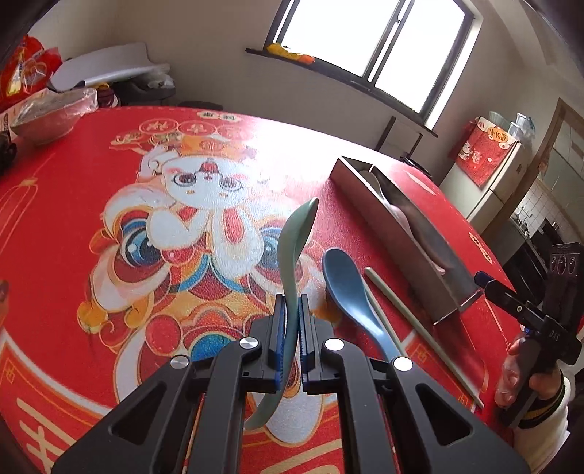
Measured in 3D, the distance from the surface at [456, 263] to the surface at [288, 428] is 0.27 meters.
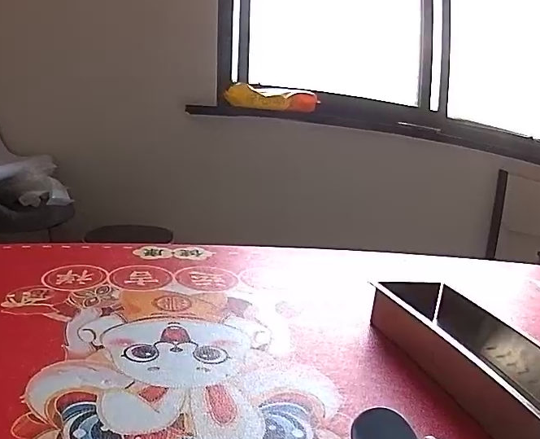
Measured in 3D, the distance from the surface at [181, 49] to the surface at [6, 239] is 0.68 meters.
